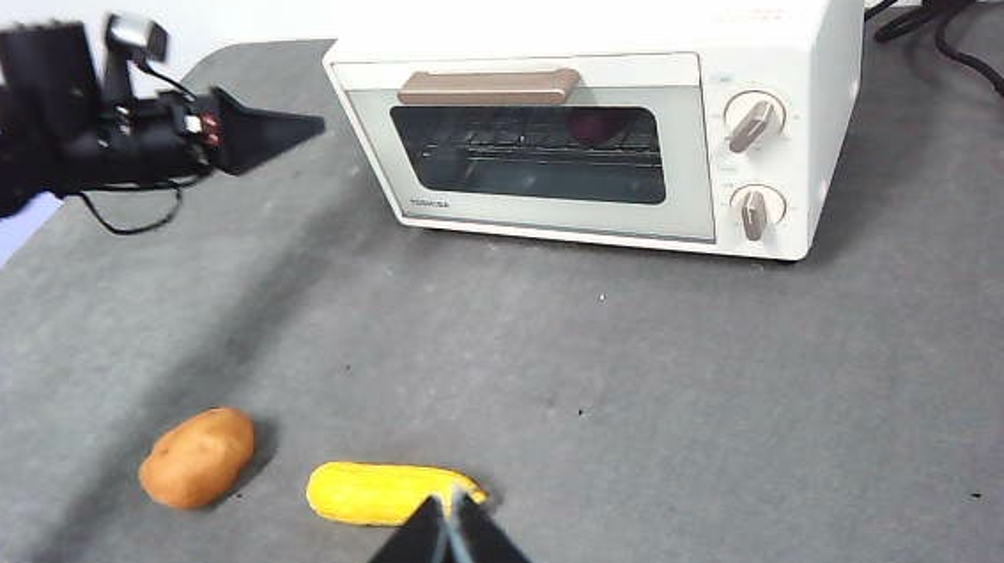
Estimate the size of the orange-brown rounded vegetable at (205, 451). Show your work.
True span ~ 9.1 cm
Edges: (157, 500), (243, 413)
Apparent span = sqrt((243 - 157)**2 + (500 - 413)**2) = 122 px
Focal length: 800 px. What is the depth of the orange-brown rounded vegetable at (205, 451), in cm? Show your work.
Depth = focal length * true span / apparent span = 800 * 9.1 / 122 = 59.7 cm
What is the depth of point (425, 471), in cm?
55.2
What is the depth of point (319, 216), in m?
0.83
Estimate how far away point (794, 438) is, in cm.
52.3
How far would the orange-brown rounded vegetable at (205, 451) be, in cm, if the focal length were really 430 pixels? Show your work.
Depth = focal length * true span / apparent span = 430 * 9.1 / 122 = 32.1 cm
